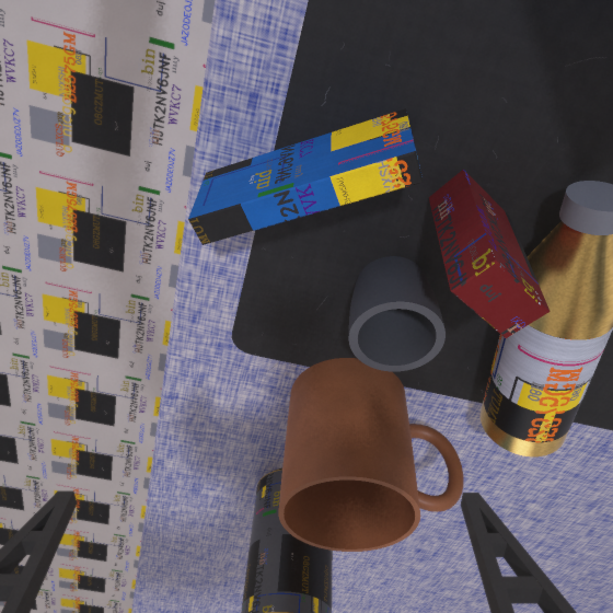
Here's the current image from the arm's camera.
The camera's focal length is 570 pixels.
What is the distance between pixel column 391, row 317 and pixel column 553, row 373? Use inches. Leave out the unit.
4
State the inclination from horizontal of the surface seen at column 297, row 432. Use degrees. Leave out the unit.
89
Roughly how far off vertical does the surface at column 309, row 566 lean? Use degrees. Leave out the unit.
0
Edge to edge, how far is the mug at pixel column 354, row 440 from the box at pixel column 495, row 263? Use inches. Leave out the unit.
4
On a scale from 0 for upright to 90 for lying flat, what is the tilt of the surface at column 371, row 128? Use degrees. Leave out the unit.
0
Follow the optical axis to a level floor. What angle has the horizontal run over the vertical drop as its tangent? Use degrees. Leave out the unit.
40
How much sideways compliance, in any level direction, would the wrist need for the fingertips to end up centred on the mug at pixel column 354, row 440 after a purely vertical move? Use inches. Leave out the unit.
7
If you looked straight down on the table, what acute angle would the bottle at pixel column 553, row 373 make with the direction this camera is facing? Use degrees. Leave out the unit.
5
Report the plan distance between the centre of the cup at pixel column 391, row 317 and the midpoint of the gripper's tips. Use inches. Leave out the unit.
4
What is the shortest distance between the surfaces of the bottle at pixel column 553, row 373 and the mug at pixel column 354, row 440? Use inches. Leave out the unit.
1
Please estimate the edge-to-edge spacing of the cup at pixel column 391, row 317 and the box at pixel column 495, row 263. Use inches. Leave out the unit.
1
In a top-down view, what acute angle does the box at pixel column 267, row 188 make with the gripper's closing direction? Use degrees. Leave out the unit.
20
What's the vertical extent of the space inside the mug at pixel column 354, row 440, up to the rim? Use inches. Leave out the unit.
4
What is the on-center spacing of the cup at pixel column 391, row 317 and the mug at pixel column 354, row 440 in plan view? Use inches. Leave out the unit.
4
